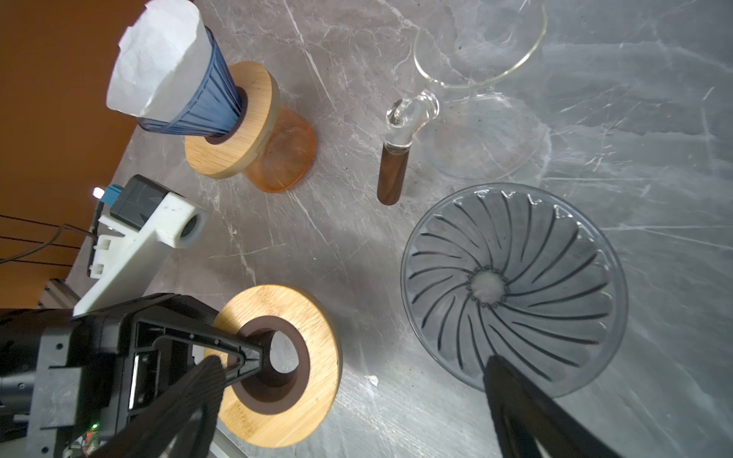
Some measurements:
A robot ignoring depth compares the image sizes of the dark wooden handle at [392, 174] and the orange cup at [281, 155]. Would it underestimate or overestimate the true size of the dark wooden handle at [392, 174] relative to the orange cup at [281, 155]? Format: JSON -> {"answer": "overestimate"}
To widen the gap between the orange cup at [281, 155] and the dark wooden handle at [392, 174] by moving only the orange cup at [281, 155], should it be shoved right or left in the image? Format: JSON -> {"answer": "left"}
Scanning the image like a line of English text, which would you come to first, the dark wooden handle at [392, 174] or the orange cup at [281, 155]? Format: JSON -> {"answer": "the orange cup"}
Assuming grippers parked at each side edge of the image and the closer one picks things up, will the left gripper pick up the white paper coffee filter at [155, 59]? Format: JSON -> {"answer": "yes"}
